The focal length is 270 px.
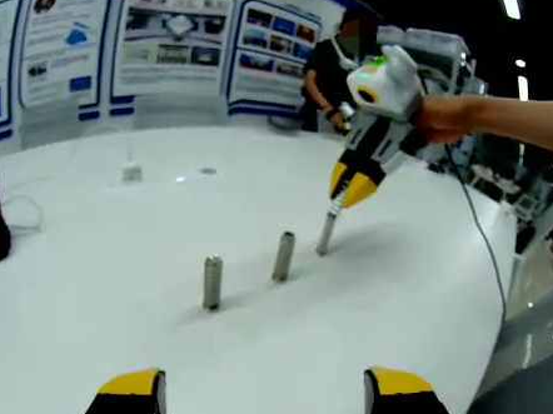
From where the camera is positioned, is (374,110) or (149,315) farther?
(374,110)

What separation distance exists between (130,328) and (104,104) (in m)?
2.083

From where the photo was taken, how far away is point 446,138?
11.44 inches

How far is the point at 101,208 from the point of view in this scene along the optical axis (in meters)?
0.355

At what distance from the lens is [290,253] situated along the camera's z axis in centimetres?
27.1

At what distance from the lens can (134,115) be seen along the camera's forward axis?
3.027 ft

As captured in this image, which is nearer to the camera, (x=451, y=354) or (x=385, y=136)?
(x=451, y=354)

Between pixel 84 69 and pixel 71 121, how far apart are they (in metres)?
0.447

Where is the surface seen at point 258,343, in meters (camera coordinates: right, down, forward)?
(-0.015, 0.114, 0.202)

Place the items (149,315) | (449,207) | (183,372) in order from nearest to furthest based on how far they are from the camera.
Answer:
(183,372)
(149,315)
(449,207)

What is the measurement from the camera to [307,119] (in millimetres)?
1541

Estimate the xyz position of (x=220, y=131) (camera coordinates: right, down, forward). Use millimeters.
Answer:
(-221, -311, 1040)

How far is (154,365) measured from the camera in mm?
161

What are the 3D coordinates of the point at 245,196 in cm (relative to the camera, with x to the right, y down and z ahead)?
(-5.4, -1.8, 47.0)

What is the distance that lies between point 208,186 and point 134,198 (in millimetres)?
140

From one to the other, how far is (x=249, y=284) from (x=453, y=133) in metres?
0.318

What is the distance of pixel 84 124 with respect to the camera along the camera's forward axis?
1592 mm

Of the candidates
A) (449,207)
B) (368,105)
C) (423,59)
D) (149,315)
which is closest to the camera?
(149,315)

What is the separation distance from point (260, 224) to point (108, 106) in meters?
1.974

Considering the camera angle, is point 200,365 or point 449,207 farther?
point 449,207

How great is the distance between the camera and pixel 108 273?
238 mm

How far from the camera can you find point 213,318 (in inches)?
8.58

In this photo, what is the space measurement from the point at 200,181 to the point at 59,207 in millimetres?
273
